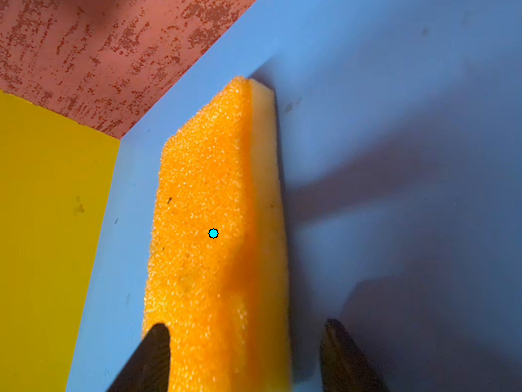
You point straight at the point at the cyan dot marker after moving 0.8 cm left and 0.5 cm up.
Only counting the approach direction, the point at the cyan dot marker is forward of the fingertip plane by 3.8 cm.
